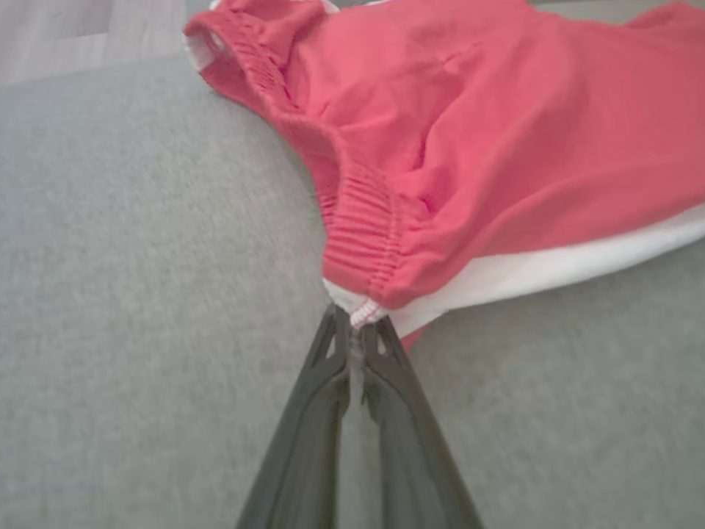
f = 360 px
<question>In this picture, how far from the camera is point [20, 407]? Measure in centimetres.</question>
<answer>10.7 cm</answer>
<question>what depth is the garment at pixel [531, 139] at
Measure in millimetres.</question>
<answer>141 mm</answer>
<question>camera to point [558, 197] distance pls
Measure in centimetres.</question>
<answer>13.1 cm</answer>
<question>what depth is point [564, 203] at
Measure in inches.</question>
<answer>5.2 in</answer>
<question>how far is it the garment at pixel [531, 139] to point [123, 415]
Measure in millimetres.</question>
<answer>173 mm</answer>
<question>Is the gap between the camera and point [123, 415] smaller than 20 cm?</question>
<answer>yes</answer>
